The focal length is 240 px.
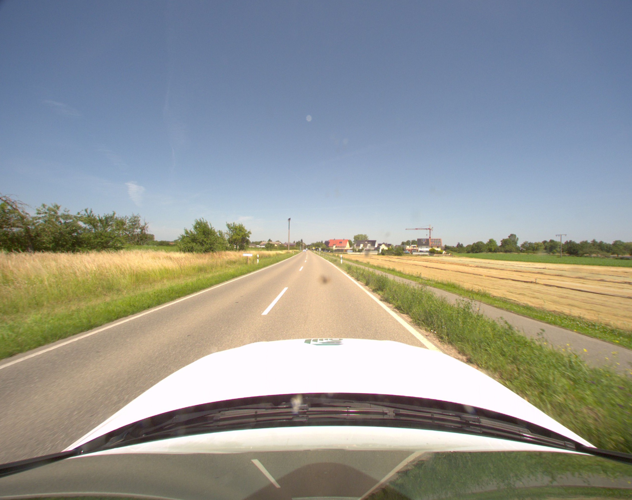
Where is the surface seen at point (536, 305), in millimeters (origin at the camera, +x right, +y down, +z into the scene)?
(9549, 2478, 10435)

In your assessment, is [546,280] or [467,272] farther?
[467,272]

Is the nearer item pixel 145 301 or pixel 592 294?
pixel 145 301

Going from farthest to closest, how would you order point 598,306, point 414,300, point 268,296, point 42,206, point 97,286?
point 42,206, point 598,306, point 97,286, point 268,296, point 414,300

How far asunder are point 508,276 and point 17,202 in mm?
40180

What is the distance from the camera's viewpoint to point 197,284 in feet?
31.3

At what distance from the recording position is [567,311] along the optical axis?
9.13m

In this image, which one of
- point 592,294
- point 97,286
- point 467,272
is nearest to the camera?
point 97,286

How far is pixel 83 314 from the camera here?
5.07 m

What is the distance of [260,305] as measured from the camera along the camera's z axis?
258 inches

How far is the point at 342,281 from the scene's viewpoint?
11273 mm

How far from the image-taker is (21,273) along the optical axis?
27.2 feet

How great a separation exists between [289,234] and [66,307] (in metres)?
73.3

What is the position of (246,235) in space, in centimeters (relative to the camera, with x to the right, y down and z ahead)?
(-1261, -216, 4017)

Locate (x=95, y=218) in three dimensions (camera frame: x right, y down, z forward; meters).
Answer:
(-20.16, -2.67, 21.18)

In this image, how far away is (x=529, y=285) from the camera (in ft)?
56.7

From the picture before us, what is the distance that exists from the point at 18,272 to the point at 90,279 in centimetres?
205

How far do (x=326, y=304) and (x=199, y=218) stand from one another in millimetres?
31814

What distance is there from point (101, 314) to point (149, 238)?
68.9 m

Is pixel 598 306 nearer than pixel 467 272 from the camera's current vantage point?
Yes

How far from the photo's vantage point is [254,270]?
1732 cm

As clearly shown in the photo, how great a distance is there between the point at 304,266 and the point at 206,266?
8.00 metres

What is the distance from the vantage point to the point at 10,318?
5.65 m
